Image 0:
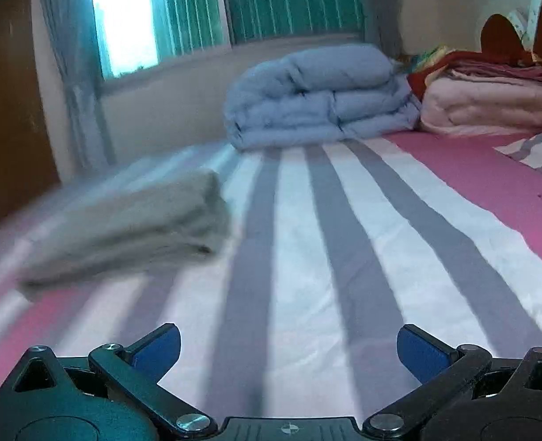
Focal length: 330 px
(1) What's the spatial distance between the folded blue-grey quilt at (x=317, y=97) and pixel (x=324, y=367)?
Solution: Approx. 79.6 centimetres
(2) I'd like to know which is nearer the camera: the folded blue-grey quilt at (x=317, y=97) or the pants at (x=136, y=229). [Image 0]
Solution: The pants
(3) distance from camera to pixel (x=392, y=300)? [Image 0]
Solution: Approx. 22.9 centimetres
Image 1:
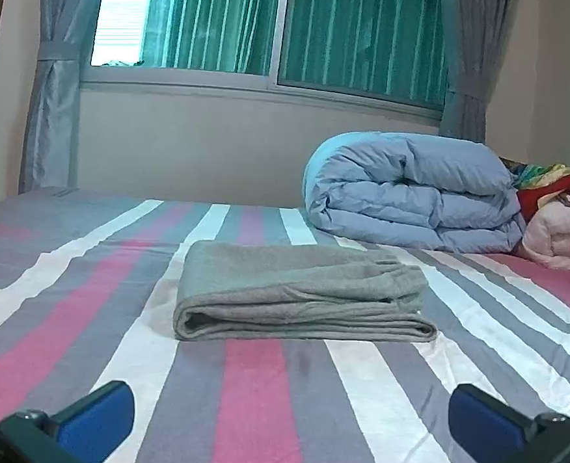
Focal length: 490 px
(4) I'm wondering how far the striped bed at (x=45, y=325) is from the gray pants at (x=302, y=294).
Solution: Approx. 26.5 centimetres
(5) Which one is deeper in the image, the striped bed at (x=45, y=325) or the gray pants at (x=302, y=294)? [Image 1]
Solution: The gray pants
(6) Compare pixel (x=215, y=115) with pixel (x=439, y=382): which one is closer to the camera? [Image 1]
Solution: Pixel (x=439, y=382)
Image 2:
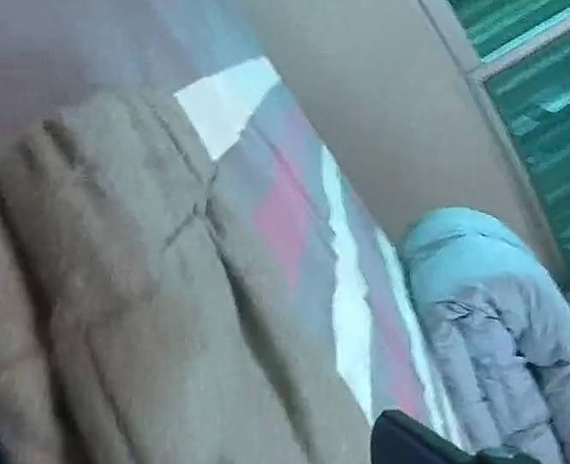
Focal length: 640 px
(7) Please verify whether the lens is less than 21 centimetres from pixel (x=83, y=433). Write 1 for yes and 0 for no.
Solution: 1
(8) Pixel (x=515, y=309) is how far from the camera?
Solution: Approx. 95.0 centimetres
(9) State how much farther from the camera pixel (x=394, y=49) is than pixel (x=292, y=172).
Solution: Approx. 104.9 centimetres
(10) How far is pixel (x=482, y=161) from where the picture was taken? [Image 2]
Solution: Approx. 178.3 centimetres
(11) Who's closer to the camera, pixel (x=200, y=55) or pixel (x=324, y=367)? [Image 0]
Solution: Pixel (x=324, y=367)
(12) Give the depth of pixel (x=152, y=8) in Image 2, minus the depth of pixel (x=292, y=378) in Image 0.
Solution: 26.3 centimetres
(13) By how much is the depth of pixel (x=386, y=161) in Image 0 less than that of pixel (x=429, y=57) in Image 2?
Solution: 109.1 centimetres
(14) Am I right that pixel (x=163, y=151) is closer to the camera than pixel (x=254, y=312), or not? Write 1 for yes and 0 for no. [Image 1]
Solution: 0
